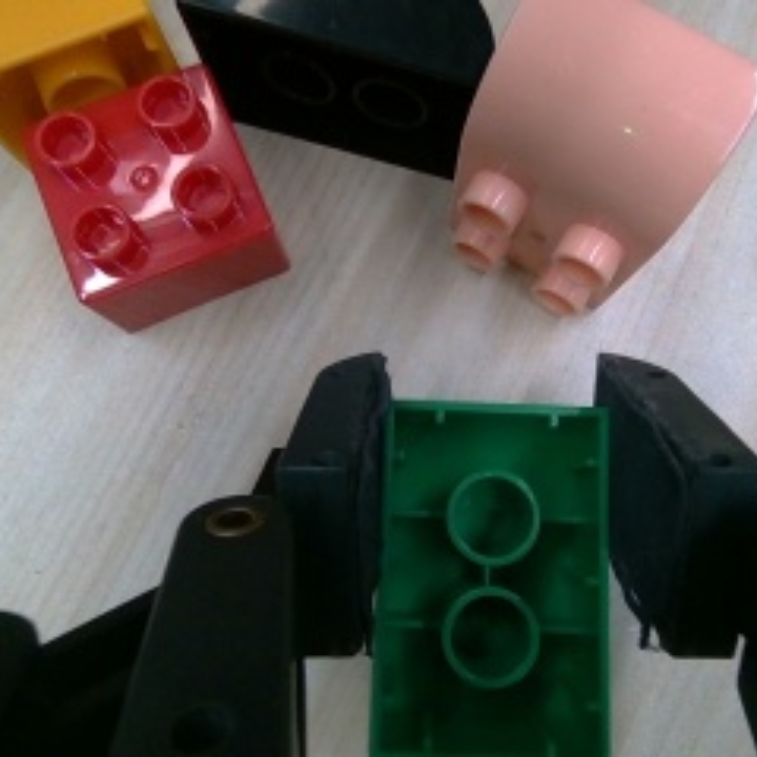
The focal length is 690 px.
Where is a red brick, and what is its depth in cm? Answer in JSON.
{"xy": [156, 197], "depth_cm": 10.7}
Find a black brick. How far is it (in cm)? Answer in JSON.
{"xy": [348, 74], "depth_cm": 10.7}
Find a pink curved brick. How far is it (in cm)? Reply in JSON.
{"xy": [597, 140], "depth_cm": 8.7}
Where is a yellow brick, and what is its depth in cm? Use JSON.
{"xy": [23, 55], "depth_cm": 9.8}
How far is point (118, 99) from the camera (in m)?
0.11
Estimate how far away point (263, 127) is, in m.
0.13
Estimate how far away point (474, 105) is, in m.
0.09
